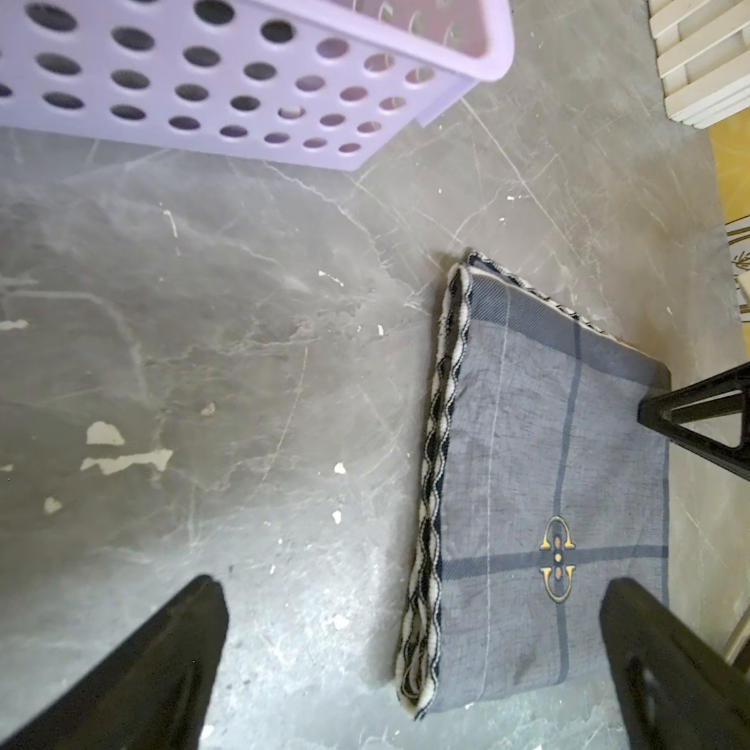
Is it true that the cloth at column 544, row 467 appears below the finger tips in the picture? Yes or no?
No.
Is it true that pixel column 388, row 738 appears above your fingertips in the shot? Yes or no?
No.
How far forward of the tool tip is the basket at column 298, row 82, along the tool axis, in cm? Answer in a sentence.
Looking down the gripper's axis, the fingertips are behind the basket at column 298, row 82 by 8.2 cm.
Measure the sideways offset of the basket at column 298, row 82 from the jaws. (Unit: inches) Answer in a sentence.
The side-to-side move that centers the gripper on the basket at column 298, row 82 is 1.3 in to the left.
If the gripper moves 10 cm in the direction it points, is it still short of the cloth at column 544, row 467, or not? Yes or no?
yes
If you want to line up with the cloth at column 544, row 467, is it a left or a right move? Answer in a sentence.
Relative to the end effector, the cloth at column 544, row 467 falls on the right.
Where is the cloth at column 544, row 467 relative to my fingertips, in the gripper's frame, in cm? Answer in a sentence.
It's 7.8 cm to the right, 7.0 cm down and 12.7 cm forward in the gripper's frame.
